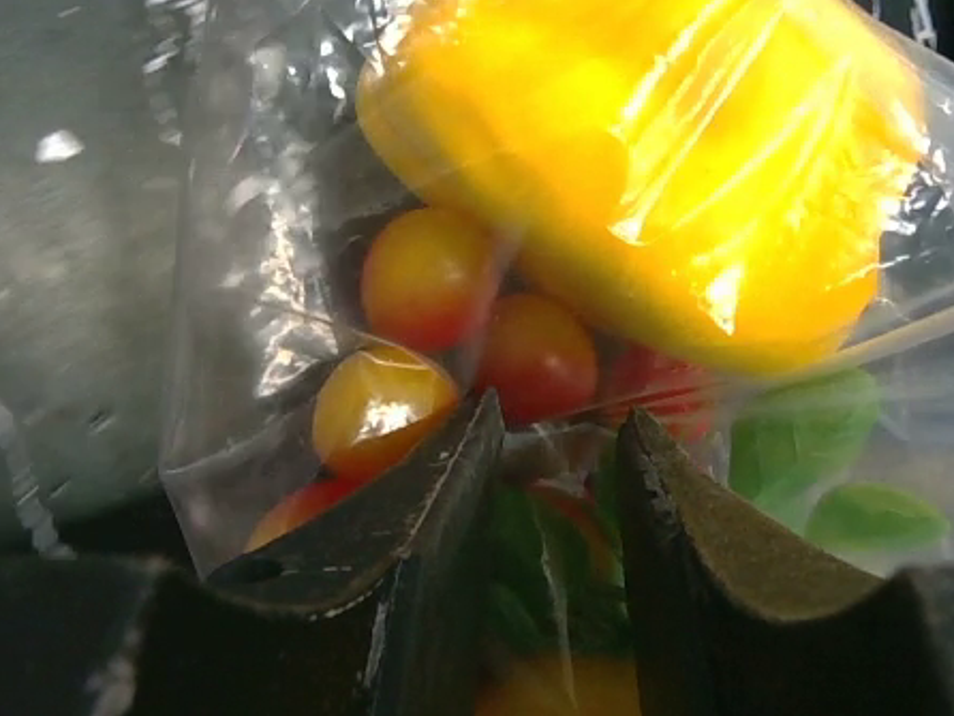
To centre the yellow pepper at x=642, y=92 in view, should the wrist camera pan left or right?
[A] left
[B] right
[B]
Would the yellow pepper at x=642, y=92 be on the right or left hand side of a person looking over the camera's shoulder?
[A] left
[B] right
[B]
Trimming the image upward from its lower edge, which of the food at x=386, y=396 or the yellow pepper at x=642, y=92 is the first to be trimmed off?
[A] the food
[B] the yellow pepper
[A]
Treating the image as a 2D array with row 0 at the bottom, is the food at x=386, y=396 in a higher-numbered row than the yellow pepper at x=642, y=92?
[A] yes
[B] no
[B]
